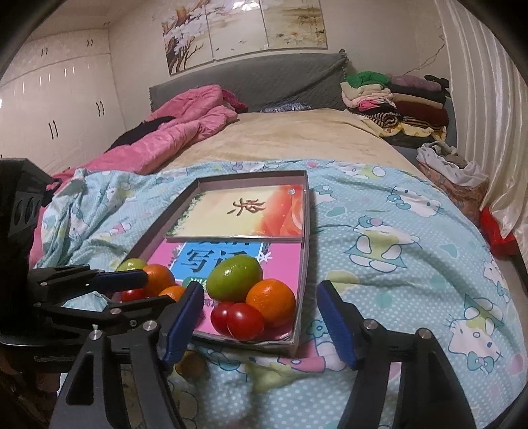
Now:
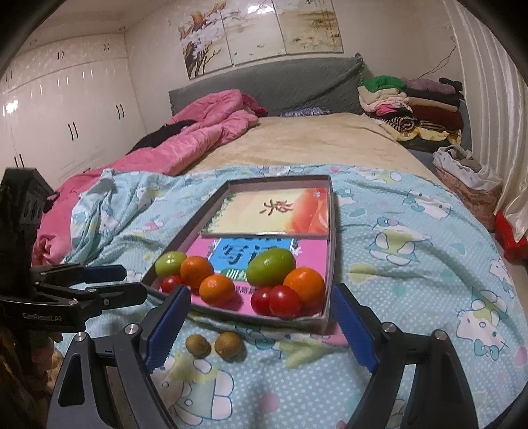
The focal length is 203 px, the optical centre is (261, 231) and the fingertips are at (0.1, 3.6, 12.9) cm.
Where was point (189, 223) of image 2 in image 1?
[153, 226]
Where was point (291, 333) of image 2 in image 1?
[255, 357]
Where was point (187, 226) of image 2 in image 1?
[151, 229]
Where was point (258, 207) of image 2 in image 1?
[227, 206]
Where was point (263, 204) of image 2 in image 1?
[232, 203]
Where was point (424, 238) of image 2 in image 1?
[412, 240]
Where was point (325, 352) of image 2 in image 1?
[296, 378]
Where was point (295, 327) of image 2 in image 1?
[260, 350]
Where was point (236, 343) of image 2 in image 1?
[197, 364]
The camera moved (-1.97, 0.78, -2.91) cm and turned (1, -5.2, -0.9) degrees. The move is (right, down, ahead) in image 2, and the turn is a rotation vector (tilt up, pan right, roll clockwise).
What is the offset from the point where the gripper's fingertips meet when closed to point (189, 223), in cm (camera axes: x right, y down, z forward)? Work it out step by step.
In image 1: (153, 226)
Lens distortion: too large to triangulate
Depth ≈ 32.5 cm
Right of the camera ≈ -12.2 cm
Down from the camera ≈ -1.4 cm
Offset = (right, down, depth) - fingertips = (-12.2, -1.4, 32.5) - (0.1, 3.6, 12.9) = (-12.3, -5.0, 19.6) cm
Between the fingers? no
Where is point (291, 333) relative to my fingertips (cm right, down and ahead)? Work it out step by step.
In image 1: (255, 357)
Lens distortion: too large to triangulate
Depth ≈ 16.0 cm
Right of the camera ≈ 2.6 cm
Down from the camera ≈ 8.9 cm
Offset = (right, down, depth) - fingertips = (2.6, 8.9, 16.0) - (0.1, 3.6, 12.9) = (2.5, 5.3, 3.1) cm
Between the fingers? no
